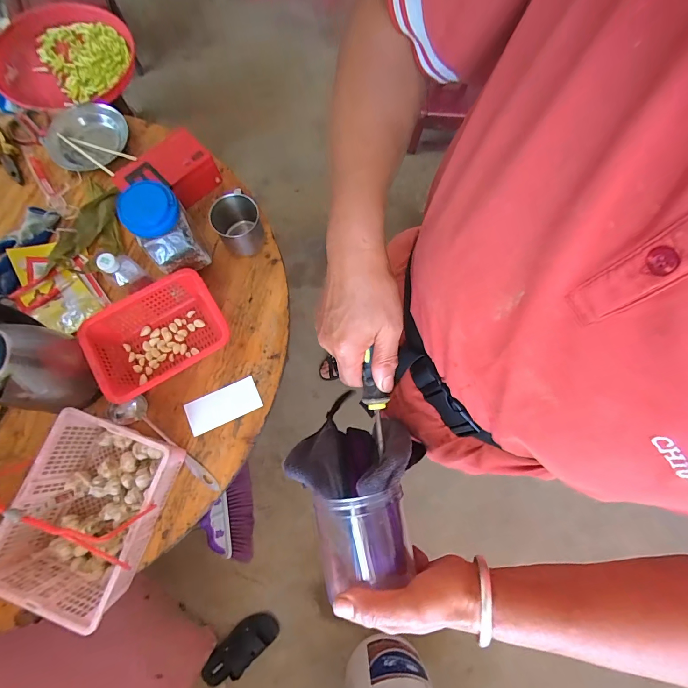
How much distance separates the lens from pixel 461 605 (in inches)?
10.44

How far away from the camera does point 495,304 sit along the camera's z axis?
0.717 ft

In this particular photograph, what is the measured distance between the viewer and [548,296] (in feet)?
0.640

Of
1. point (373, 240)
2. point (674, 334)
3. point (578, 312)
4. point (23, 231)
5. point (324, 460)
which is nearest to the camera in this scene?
point (674, 334)

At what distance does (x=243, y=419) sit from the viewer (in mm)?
701

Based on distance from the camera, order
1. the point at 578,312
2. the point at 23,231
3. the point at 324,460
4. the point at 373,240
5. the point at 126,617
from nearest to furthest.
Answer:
the point at 578,312 < the point at 373,240 < the point at 324,460 < the point at 23,231 < the point at 126,617

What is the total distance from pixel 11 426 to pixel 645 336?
0.989 m

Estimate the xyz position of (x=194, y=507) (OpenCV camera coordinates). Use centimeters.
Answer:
(-28.9, 31.6, 66.9)

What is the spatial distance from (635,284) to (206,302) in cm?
70.3

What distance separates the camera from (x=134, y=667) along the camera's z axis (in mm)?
887

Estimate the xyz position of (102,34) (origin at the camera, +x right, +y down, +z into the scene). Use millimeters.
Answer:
(-689, -884, 998)

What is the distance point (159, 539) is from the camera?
64.8 centimetres

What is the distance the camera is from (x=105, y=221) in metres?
0.794

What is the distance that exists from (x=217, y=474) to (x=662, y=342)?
70.1 centimetres

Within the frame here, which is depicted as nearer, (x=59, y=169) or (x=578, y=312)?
(x=578, y=312)

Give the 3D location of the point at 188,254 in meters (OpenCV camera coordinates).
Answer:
(-0.306, -0.175, 0.682)

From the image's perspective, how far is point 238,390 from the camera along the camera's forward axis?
72.1cm

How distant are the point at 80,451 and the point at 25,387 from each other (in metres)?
0.168

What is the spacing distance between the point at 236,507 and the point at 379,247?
1.191m

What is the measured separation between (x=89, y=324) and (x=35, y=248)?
0.254m

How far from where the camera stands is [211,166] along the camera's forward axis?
30.70 inches

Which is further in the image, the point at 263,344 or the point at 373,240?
the point at 263,344
